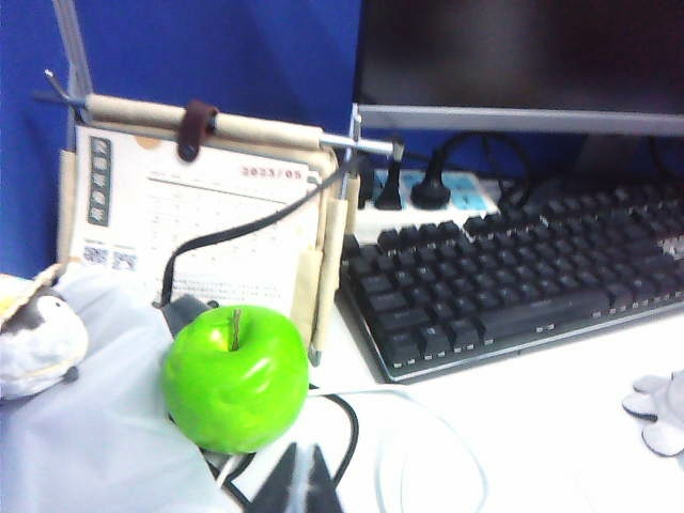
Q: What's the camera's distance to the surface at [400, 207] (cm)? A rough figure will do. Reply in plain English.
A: Approximately 47 cm.
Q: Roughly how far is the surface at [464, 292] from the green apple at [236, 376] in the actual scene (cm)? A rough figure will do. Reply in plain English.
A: I'd say 20 cm.
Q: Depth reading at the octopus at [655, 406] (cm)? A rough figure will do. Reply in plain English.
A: I'd estimate 35 cm.
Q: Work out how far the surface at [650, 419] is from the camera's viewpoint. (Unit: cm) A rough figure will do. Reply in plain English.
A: The depth is 34 cm.
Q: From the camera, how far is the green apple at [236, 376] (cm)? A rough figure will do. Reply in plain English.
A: The depth is 25 cm.
